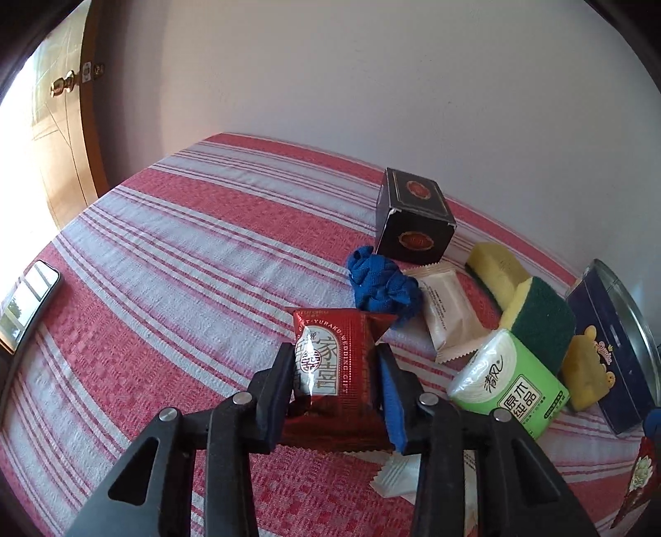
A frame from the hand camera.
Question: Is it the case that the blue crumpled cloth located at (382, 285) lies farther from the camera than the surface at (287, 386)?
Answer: yes

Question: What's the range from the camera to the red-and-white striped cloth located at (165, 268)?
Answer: 15.6 centimeters

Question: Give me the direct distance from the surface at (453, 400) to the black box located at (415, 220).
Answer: 12.5 centimeters

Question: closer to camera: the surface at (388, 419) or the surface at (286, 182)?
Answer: the surface at (388, 419)

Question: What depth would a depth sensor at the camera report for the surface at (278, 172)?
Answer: 28.2 centimeters

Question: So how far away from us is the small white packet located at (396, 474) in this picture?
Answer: 8.6 centimeters

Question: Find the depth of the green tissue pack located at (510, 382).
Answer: 10.3 centimeters

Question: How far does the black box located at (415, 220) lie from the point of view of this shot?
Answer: 17.6 centimeters

